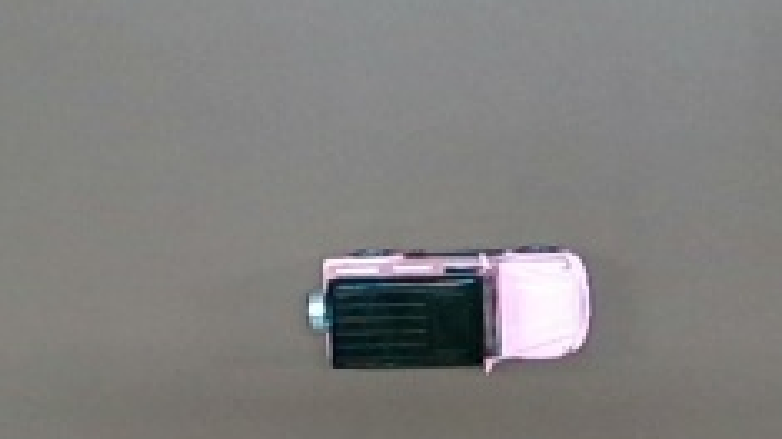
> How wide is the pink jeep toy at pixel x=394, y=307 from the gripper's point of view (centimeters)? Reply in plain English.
A gripper closing on the pink jeep toy at pixel x=394, y=307 needs an opening of about 5.1 centimeters.
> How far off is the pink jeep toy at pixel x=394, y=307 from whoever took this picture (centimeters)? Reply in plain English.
The pink jeep toy at pixel x=394, y=307 sits 59.0 centimeters from the camera.
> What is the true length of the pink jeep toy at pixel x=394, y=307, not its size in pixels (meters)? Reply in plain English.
The maximum extent of the pink jeep toy at pixel x=394, y=307 is roughly 0.131 meters.
